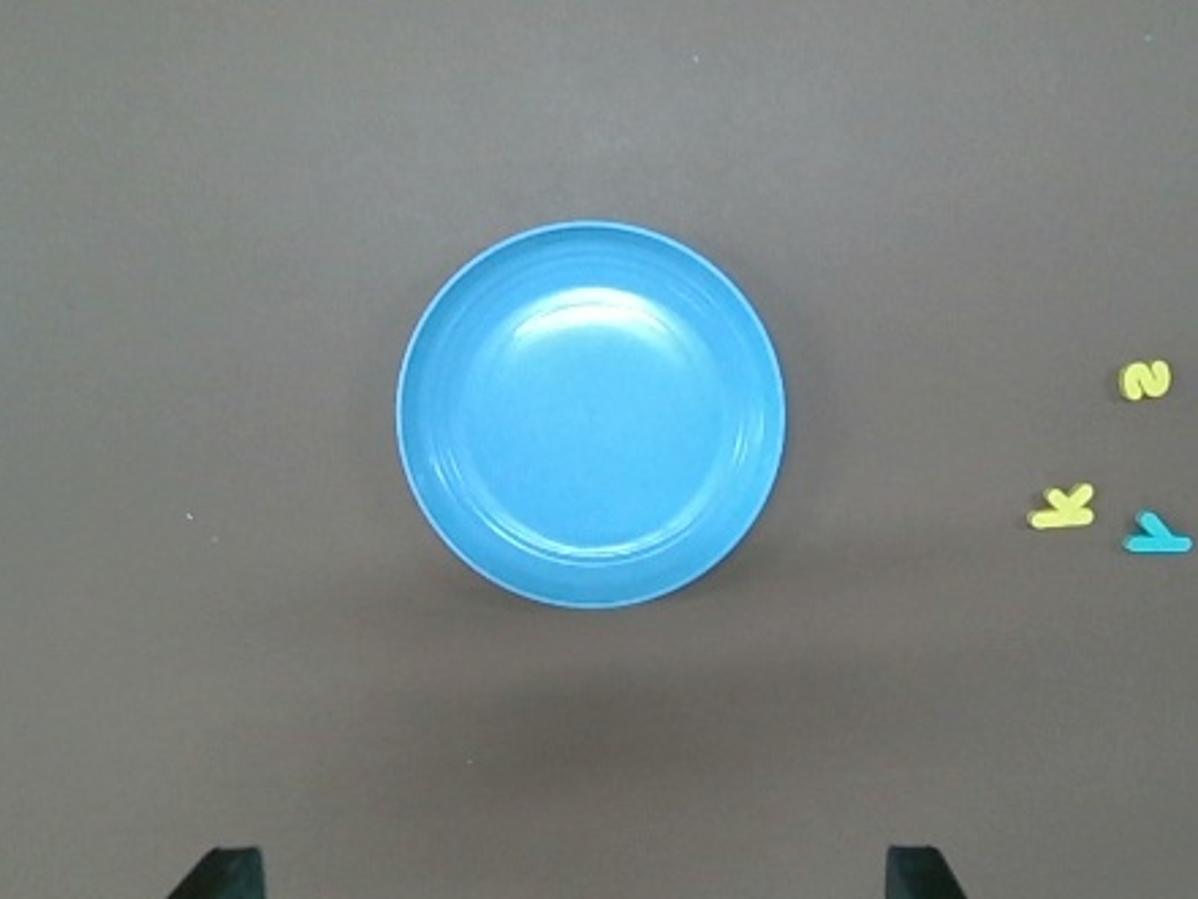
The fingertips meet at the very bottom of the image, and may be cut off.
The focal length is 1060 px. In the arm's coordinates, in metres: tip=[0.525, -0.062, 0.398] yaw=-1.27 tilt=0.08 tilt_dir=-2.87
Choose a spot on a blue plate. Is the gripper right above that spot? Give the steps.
Blue plate: at (590, 419)
Spot straight below the gripper: (626, 463)
Error right in the picture ~ -0.018 m
Error up in the picture ~ 0.023 m
Picture right, in the arm's axes = (cos(yaw), sin(yaw)) = (cos(-1.27), sin(-1.27)) = (0.296, -0.955)
Picture up, in the arm's axes = (-sin(yaw), cos(yaw)) = (0.955, 0.296)
Move = error right * picture right + error up * picture up = -0.018 * (0.296, -0.955) + 0.023 * (0.955, 0.296) = (0.017, 0.024) m
Target = tip + move = (0.525, -0.062) + (0.017, 0.024) = (0.542, -0.038) m
Distance to move = sqrt(0.017**2 + 0.024**2) = 0.029 m
Lined up (within 0.02 m)? 0.029 >= 0.02, so no
